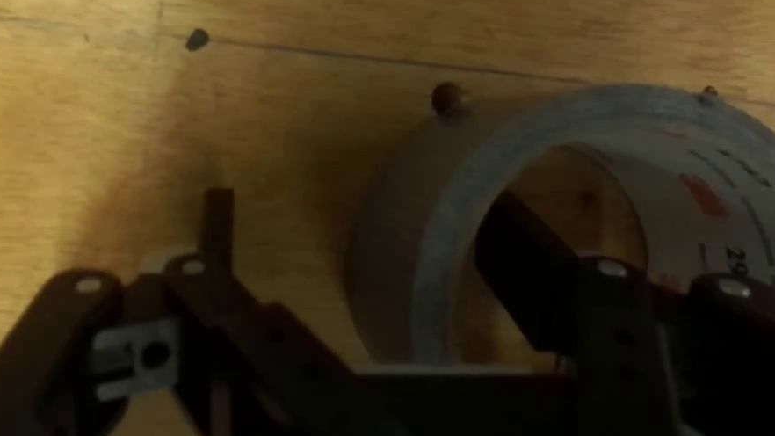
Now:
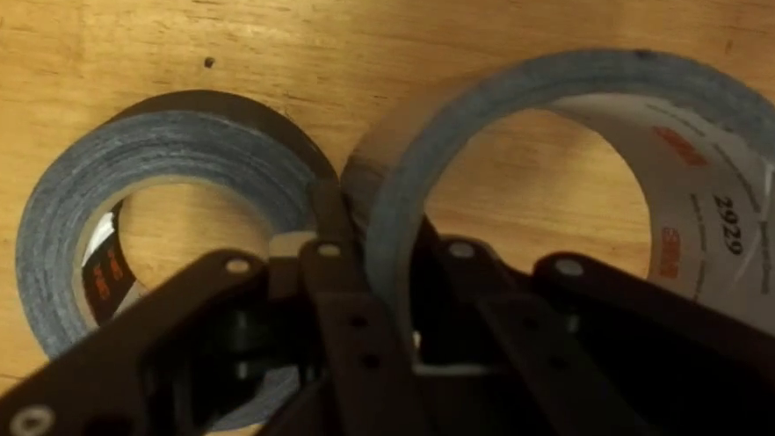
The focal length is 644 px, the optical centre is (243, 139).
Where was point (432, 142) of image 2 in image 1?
moved
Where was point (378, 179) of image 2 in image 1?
moved
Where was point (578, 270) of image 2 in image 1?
on the gripper
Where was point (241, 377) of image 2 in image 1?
on the gripper
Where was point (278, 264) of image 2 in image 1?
on the gripper
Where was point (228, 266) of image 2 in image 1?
on the gripper
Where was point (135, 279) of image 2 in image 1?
out of view
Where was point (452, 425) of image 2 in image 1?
on the gripper
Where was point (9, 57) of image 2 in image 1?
out of view
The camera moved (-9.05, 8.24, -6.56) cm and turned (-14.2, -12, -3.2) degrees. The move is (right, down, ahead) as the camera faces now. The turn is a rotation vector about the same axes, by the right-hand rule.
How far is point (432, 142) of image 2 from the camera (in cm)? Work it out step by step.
In image 1: it moved, so can't triangulate
Depth by eye ≈ 12.8 cm
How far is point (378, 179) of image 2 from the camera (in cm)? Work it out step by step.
In image 1: it moved, so can't triangulate
Depth by eye ≈ 13.5 cm
